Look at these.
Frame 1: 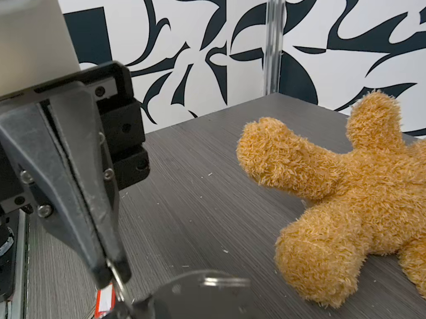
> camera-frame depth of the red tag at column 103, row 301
About 31.3 cm.
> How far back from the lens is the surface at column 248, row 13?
About 82.3 cm.
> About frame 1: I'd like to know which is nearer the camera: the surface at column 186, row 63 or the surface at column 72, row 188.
The surface at column 72, row 188.
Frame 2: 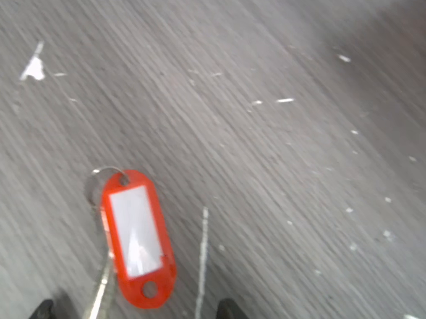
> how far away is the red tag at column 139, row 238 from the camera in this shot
About 10.5 cm.
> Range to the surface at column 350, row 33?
About 20.9 cm.
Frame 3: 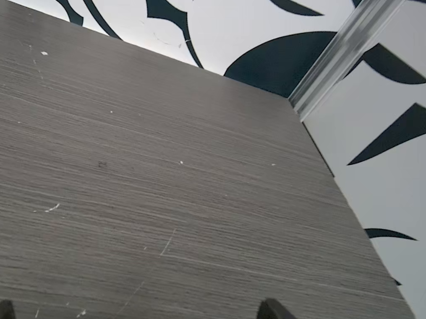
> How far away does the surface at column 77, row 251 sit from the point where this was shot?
About 18.0 cm.
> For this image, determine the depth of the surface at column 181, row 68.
About 45.1 cm.
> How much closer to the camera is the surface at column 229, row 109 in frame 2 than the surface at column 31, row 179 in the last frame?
4.5 cm.
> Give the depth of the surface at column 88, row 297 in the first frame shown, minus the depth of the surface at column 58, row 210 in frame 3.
13.1 cm.
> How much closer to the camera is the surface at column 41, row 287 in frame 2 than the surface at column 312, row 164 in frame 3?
33.6 cm.
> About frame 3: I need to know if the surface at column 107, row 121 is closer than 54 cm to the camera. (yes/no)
Yes.
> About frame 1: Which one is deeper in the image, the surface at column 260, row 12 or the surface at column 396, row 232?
The surface at column 260, row 12.
